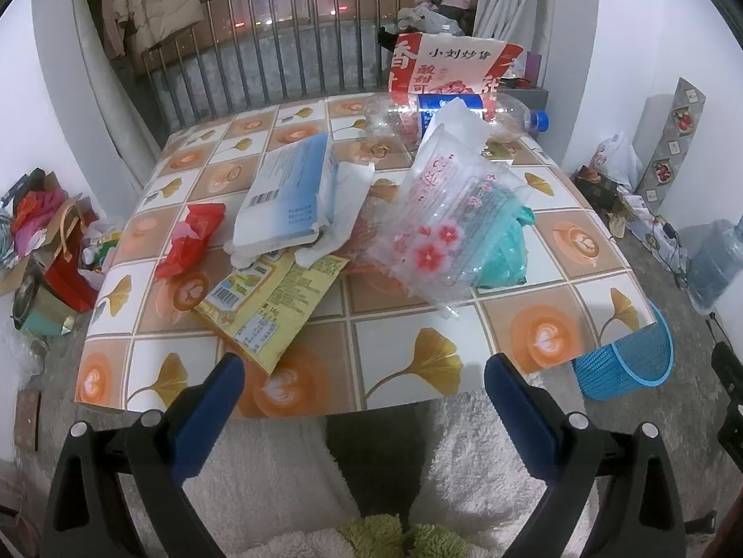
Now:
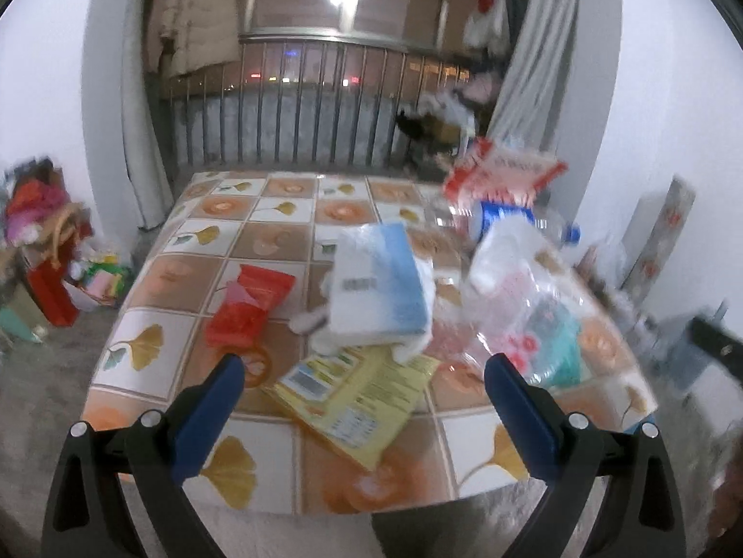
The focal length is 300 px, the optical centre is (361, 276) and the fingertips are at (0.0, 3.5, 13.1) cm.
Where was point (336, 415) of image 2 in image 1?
[242, 322]
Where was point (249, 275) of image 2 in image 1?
[193, 212]
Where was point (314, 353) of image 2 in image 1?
[235, 268]
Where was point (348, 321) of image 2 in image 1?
[248, 233]
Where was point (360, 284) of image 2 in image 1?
[264, 198]
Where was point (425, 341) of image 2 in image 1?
[339, 243]
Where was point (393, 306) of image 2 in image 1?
[288, 212]
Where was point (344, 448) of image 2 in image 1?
[250, 353]
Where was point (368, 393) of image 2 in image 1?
[273, 299]
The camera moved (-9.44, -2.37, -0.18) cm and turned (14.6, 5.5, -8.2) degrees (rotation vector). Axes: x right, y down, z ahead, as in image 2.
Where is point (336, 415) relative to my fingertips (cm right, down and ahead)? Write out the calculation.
In image 1: (242, 322)
Lens distortion: small
Without the rotation = (242, 322) rotated by (-14.6, -5.5, 8.2) degrees = (185, 387)
Disparity in x = 185 - 336 = -151 px
Pixels from centre = 185 - 361 = -176 px
Depth = (focal length × move right - pixels from centre × move ahead) / disparity = (300 × (-9.44) - (-176) × (-0.18)) / (-151) = (-2832 - 31.68) / (-151) = -2863.68 / (-151) = 19.0 cm
Right of the camera ≈ -1.7 cm
Down from the camera ≈ 9.6 cm
From the fingertips = (right, down, depth) - fingertips = (-1.7, 9.6, 19.0) - (0.0, 3.5, 13.1) = (-1.7, 6.1, 5.9) cm
Between the fingers? no
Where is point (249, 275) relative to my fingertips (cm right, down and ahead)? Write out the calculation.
In image 1: (193, 212)
Lens distortion: too large to triangulate
Estimated depth ≈ 28.3 cm
Right of the camera ≈ -11.1 cm
Down from the camera ≈ -0.1 cm
From the fingertips = (right, down, depth) - fingertips = (-11.1, -0.1, 28.3) - (0.0, 3.5, 13.1) = (-11.1, -3.6, 15.2) cm
Between the fingers? no
